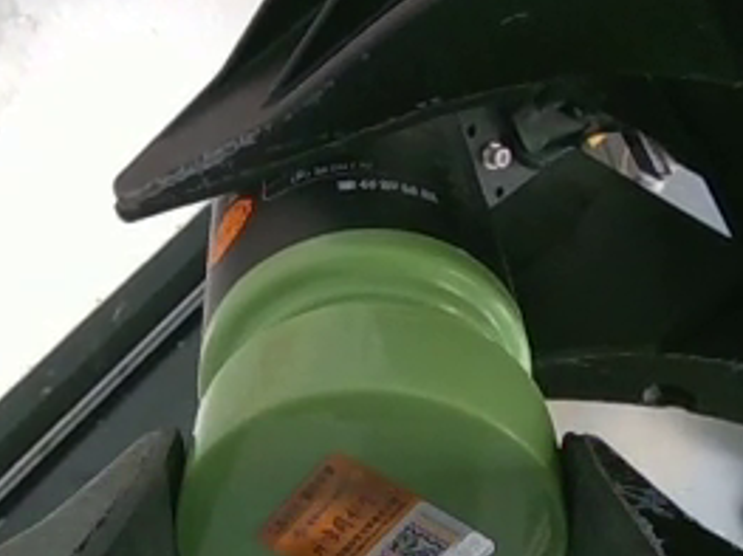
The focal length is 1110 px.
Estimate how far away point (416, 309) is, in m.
0.14
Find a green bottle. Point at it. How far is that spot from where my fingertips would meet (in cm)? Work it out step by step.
Where the fingertips would meet: at (375, 452), depth ≈ 14.9 cm
Green bottle: at (371, 492), depth ≈ 13.5 cm
Ahead = object depth - fingertip depth = 13.5 - 14.9 = -1.4 cm
Right of the fingertips ≈ 0.0 cm
Down from the fingertips ≈ 0.3 cm
Total distance = sqrt(ahead^2 + right^2 + down^2) = sqrt((-1.4)^2 + 0.0^2 + 0.3^2) = 1.4 cm
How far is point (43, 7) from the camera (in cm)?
39.5
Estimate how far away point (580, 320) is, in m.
0.19
